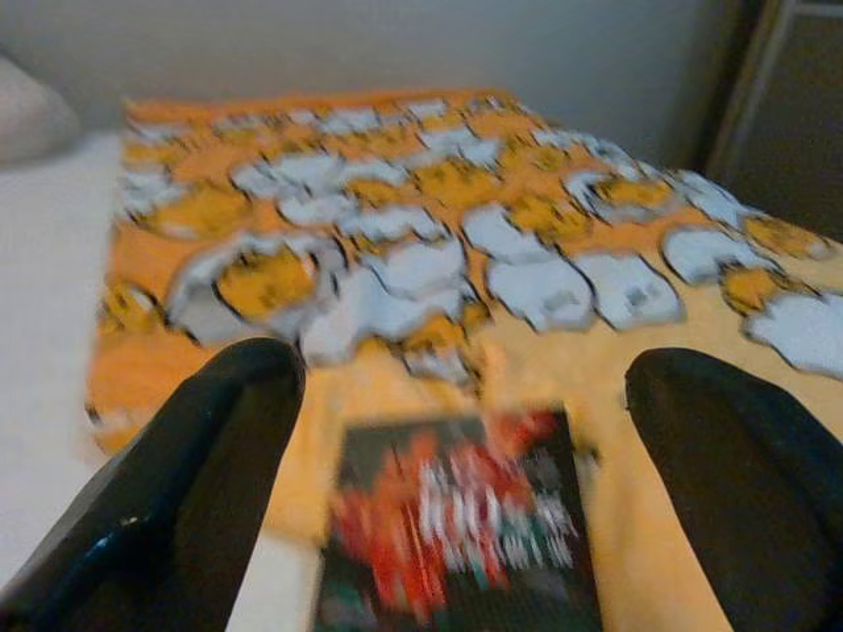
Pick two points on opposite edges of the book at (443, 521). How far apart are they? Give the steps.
Physical size ≈ 13.6 cm
Edge pixels: (331, 521), (584, 521)
Size in pixels = 584 − 331 = 253 px
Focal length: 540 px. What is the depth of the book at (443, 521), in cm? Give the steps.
Depth = focal length × physical size / size in pixels = 540 × 13.6 / 253 = 29.0 cm
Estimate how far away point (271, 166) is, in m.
0.796
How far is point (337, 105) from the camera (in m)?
1.044
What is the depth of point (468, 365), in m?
0.388
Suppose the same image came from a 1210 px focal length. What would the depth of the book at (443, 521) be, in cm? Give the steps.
Depth = focal length × physical size / size in pixels = 1210 × 13.6 / 253 = 65.0 cm
